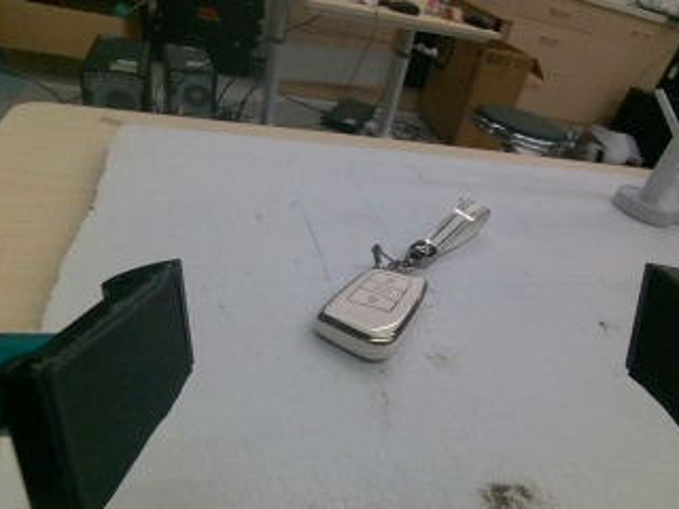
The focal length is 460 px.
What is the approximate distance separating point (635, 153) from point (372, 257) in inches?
94.71

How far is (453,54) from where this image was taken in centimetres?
243.3

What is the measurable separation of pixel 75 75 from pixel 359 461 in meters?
2.610

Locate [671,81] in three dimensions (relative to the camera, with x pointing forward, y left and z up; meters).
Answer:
(2.841, -2.145, 1.118)

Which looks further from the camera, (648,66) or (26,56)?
(648,66)

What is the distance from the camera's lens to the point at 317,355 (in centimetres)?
21.9

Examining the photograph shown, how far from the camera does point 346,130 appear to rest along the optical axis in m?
2.278

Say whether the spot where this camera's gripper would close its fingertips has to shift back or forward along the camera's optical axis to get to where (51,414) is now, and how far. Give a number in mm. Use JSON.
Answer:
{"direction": "back", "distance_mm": 59}

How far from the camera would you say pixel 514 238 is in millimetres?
354

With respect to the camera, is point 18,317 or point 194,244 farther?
point 194,244

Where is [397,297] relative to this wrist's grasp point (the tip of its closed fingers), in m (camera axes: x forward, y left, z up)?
(0.127, -0.015, -0.015)

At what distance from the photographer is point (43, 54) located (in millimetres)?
2202

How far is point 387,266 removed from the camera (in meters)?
0.288

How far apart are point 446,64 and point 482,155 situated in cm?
222.7

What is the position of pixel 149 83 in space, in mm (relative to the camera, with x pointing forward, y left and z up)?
(1437, 579, 524)

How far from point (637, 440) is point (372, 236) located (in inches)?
7.44

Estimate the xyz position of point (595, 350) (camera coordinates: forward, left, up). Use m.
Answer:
(0.260, -0.149, -0.056)

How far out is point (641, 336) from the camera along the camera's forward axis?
0.089 metres

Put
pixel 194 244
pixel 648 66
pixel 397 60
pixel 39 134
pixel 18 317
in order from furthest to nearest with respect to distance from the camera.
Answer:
pixel 648 66 > pixel 397 60 > pixel 39 134 > pixel 194 244 > pixel 18 317

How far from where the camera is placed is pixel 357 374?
0.214m

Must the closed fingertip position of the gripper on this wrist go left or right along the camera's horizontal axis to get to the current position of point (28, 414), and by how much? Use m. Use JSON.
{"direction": "left", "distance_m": 0.051}

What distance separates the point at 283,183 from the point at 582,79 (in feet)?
9.979

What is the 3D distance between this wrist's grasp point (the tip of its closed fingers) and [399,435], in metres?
0.104

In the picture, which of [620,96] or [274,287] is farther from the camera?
[620,96]

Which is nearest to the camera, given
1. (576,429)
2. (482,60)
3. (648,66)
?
(576,429)

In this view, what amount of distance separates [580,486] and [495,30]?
6.335 feet

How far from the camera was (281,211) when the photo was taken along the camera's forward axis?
1.050 feet
